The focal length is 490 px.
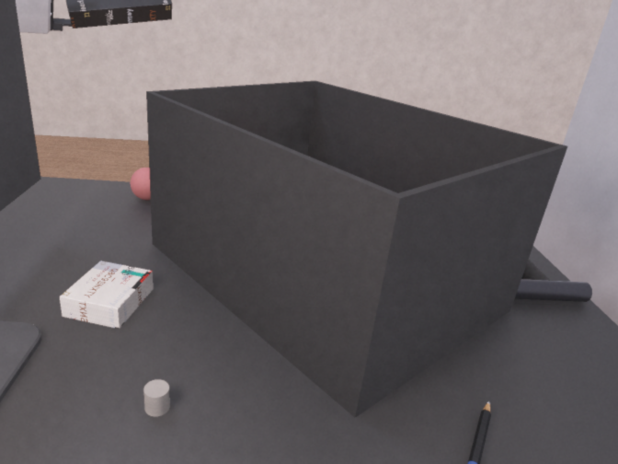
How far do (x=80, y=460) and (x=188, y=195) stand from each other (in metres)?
0.31

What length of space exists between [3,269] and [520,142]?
656 mm

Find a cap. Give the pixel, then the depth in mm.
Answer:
(156, 398), 419 mm

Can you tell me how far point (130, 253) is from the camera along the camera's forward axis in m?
0.68

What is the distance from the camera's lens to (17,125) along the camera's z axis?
0.57 meters

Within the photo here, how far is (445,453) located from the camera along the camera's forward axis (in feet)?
1.43

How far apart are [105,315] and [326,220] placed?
0.911 feet

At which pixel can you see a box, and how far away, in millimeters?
[107, 294], 537 millimeters

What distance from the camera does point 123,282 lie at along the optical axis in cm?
56.1

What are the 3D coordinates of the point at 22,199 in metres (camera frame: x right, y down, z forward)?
(-0.482, -0.055, 0.793)

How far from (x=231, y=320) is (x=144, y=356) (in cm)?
10.9

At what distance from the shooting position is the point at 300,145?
828 mm

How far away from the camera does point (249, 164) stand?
485mm

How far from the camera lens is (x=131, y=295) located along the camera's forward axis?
21.48 inches

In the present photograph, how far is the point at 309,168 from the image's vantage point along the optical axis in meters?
0.42

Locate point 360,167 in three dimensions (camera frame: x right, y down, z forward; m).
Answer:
(0.079, -0.101, 0.770)
